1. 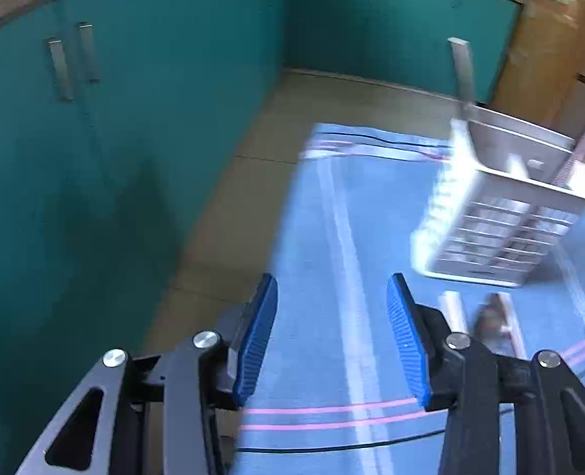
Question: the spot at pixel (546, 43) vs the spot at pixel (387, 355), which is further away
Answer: spot at pixel (546, 43)

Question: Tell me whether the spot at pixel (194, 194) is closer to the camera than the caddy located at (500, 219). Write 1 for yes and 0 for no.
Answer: 0

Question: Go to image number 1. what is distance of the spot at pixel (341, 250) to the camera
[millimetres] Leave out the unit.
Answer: 324

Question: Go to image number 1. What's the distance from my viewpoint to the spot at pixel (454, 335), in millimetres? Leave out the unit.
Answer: 74

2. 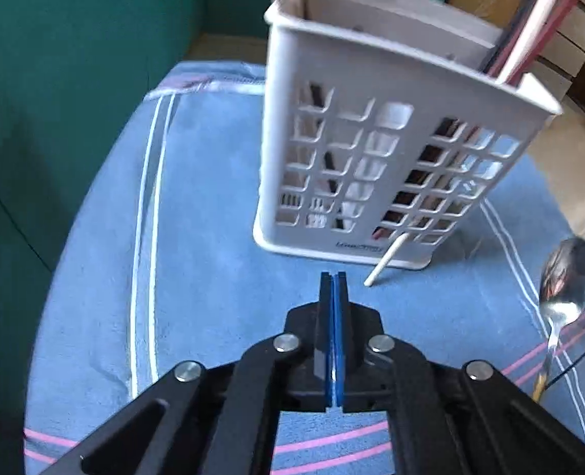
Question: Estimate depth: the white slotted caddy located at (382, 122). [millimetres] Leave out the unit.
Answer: 127

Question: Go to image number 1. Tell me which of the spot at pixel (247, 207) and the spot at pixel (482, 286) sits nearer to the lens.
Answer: spot at pixel (482, 286)

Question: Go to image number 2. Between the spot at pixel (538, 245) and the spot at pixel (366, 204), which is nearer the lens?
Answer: spot at pixel (366, 204)

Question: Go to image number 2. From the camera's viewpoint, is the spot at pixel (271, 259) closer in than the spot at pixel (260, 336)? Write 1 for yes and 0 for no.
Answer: 0

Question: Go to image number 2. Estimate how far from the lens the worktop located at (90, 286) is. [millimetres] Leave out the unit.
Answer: 175

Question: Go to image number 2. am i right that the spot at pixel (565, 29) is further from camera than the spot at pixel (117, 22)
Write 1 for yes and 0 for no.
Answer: 1

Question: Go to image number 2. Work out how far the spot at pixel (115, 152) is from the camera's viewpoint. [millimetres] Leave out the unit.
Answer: 241

